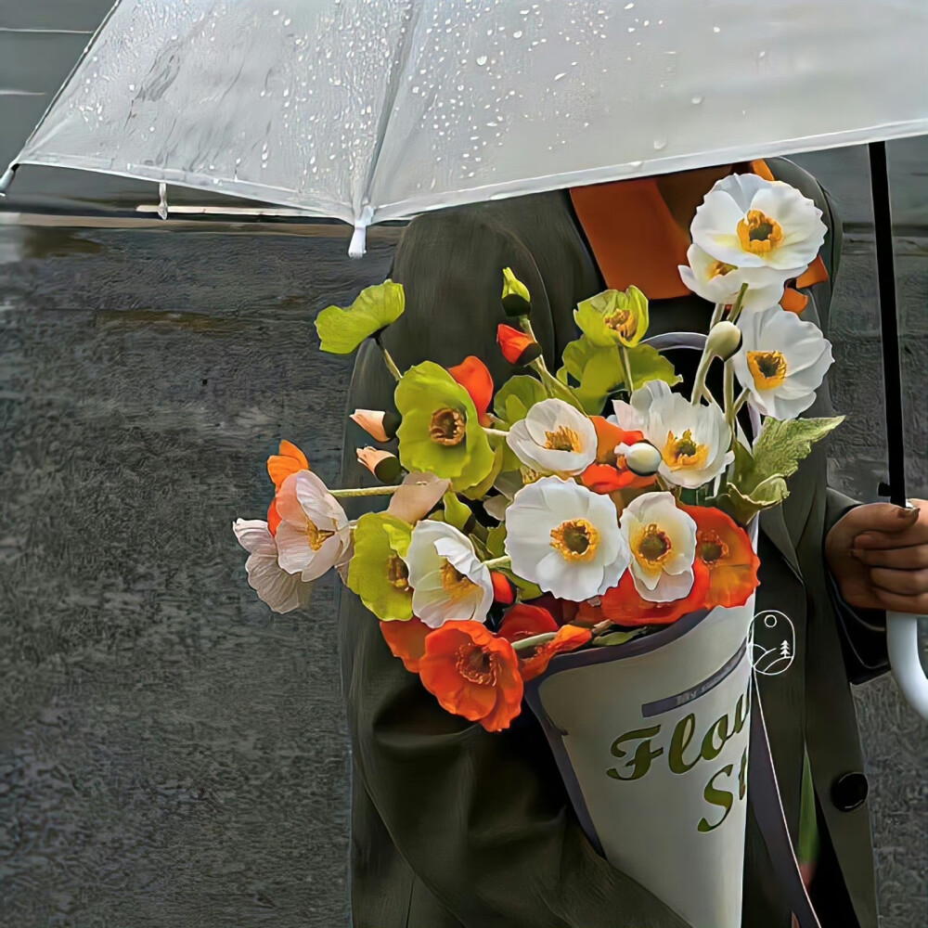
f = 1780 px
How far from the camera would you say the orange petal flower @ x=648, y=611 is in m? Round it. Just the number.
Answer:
1.2
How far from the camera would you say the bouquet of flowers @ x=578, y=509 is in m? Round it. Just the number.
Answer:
1.2
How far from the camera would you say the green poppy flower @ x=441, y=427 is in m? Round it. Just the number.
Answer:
1.2
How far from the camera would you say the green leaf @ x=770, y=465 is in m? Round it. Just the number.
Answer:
1.2
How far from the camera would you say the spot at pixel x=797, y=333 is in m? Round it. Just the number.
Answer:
1.2
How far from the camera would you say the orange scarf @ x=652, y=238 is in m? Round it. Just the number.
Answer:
1.5
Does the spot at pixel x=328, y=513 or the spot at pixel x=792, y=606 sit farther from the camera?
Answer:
spot at pixel x=792, y=606
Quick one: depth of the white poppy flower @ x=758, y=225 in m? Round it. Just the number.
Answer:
1.2
